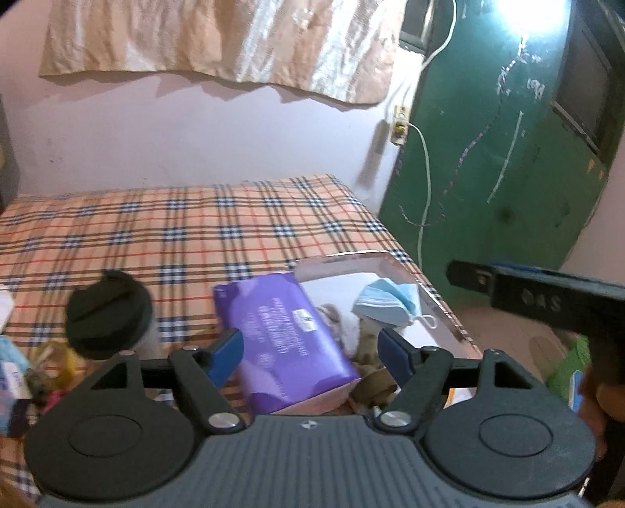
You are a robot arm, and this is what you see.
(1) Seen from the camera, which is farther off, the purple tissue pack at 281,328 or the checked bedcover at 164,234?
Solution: the checked bedcover
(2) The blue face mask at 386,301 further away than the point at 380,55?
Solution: no
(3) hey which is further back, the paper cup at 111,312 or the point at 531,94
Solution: the point at 531,94
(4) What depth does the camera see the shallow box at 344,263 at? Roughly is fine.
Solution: 46 centimeters
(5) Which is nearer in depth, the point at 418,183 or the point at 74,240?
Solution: the point at 74,240
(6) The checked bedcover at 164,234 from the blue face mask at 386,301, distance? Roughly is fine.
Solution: 37 centimeters
